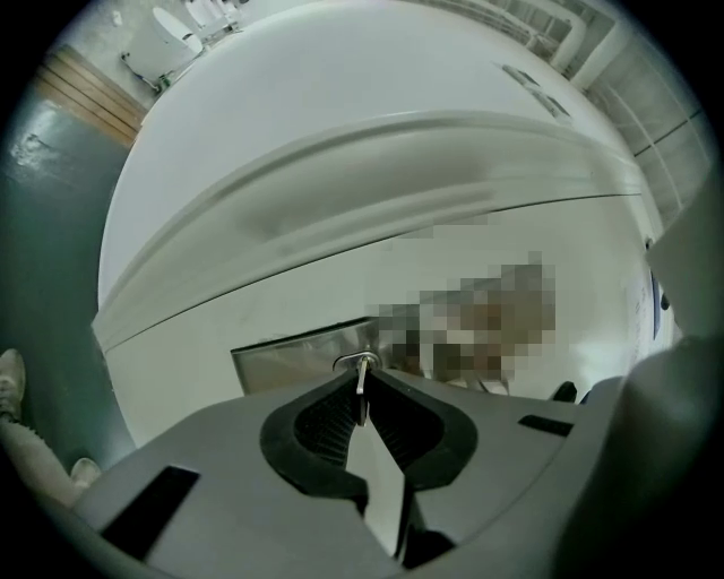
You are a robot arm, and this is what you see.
- Please tell me whether the white door at (x=339, y=191) or the key at (x=360, y=389) is farther from the camera.
- The white door.
- Camera distance of the steel lock plate at (x=294, y=354)?
- 13.8 centimetres.
- Estimate depth: the point at (x=351, y=301).
- 13.7 centimetres.
- How far does the point at (x=434, y=235) lie from the point of view of this shot?
- 13.6 centimetres.
- What distance is the point at (x=231, y=299) from the camera at?
- 14.8 centimetres.
- I'd like the distance from the camera to the point at (x=360, y=319).
- 13.4 centimetres.
- Guess how far the point at (x=243, y=334) is from the lens.
- 14.5 centimetres.
- How far is the point at (x=351, y=223) from where the picture was taken?
- 13.8 centimetres.
